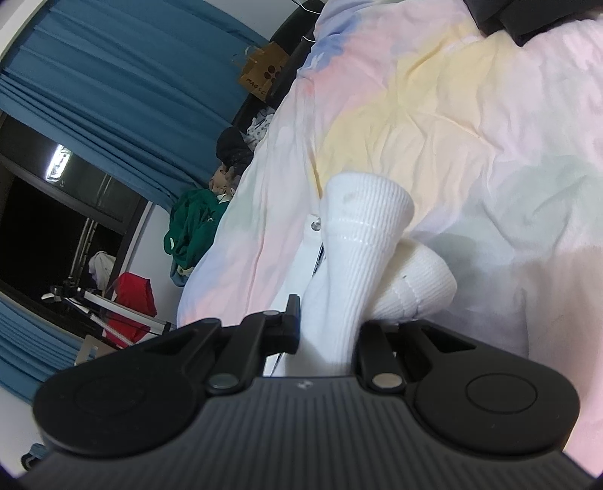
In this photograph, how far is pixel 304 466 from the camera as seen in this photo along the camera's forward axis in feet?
0.121

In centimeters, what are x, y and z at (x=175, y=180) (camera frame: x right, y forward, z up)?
(-79.6, 155.3, 34.8)

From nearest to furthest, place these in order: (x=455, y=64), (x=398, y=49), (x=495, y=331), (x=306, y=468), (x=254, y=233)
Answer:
(x=306, y=468), (x=495, y=331), (x=455, y=64), (x=398, y=49), (x=254, y=233)

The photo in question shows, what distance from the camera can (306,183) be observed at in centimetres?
44.2

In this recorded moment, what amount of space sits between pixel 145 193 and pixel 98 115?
607 millimetres

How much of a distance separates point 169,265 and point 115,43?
1553mm

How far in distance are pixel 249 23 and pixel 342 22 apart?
1378mm

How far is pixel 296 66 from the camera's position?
1010 millimetres

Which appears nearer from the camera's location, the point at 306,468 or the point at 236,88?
the point at 306,468

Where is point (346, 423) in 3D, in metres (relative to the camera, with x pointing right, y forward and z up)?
(0.008, 0.047, -0.037)

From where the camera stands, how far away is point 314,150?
459 millimetres

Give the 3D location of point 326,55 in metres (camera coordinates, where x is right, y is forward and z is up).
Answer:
(0.049, 0.613, 0.465)

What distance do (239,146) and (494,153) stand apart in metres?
1.247

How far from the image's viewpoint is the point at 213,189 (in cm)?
153.8

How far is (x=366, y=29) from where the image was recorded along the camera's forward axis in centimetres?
49.1

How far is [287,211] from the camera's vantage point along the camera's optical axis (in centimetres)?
45.5

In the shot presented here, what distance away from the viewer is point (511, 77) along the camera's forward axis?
0.196 metres

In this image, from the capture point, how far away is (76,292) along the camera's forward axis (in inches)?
35.85

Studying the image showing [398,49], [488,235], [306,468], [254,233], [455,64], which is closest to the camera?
[306,468]

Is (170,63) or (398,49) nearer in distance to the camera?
(398,49)

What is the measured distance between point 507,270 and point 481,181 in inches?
3.42

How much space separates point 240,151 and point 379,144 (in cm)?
105.1
